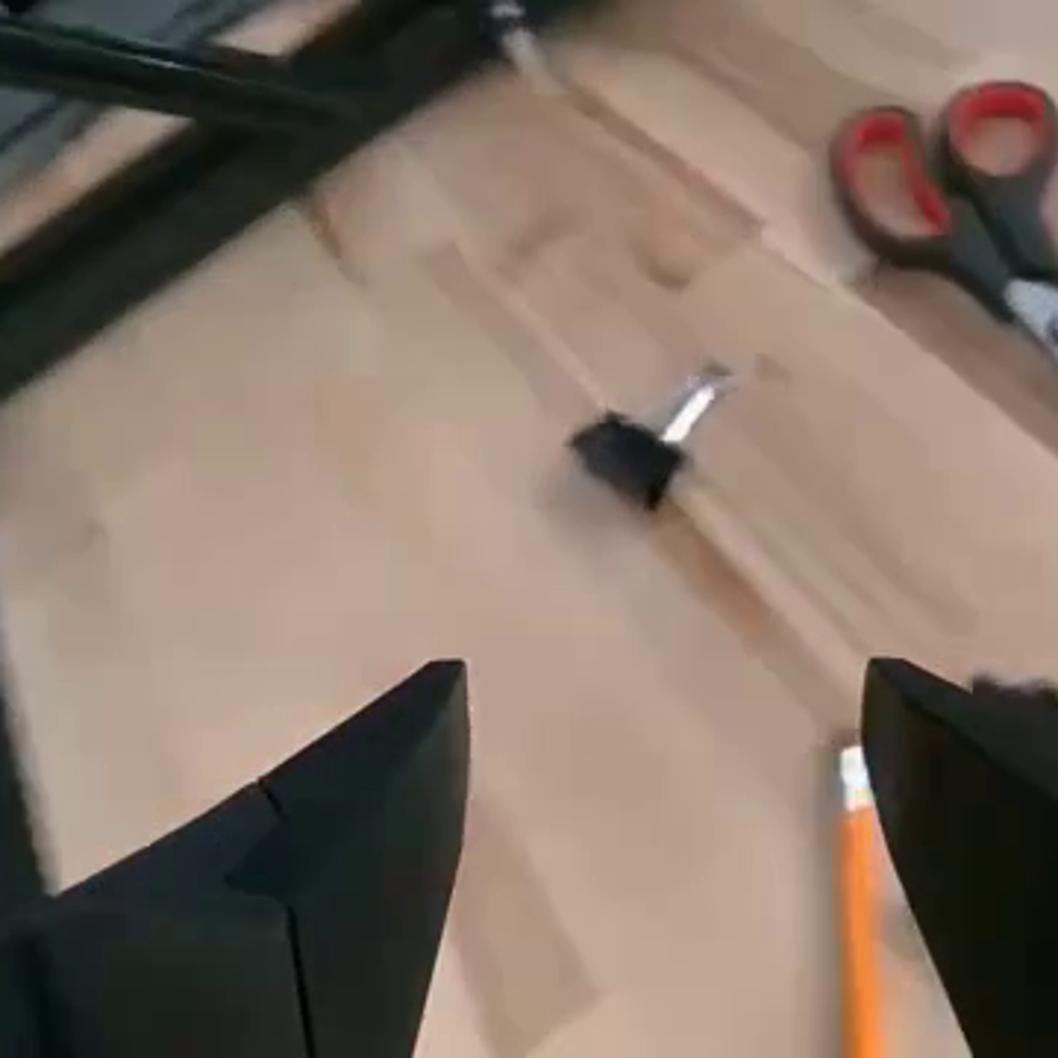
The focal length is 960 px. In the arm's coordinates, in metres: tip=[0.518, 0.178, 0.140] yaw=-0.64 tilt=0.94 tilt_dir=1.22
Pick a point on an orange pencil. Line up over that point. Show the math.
Orange pencil: at (862, 985)
Where the gripper would land: (857, 890)
Gap right in the picture ≈ -0.001 m
Gap up in the picture ≈ -0.021 m
Picture right, in the arm's axes = (cos(yaw), sin(yaw)) = (cos(-0.64), sin(-0.64)) = (0.802, -0.597)
Picture up, in the arm's axes = (-sin(yaw), cos(yaw)) = (0.597, 0.802)
Move = gap right × picture right + gap up × picture up = -0.001 × (0.802, -0.597) + (-0.021) × (0.597, 0.802) = (-0.013, -0.016) m
New position = tip + move = (0.518, 0.178) + (-0.013, -0.016) = (0.505, 0.162) m
Length of the move = √((-0.013)² + (-0.016)²) = 0.021 m
Already lined up (within 0.02 m)? 0.021 ≥ 0.02, so no
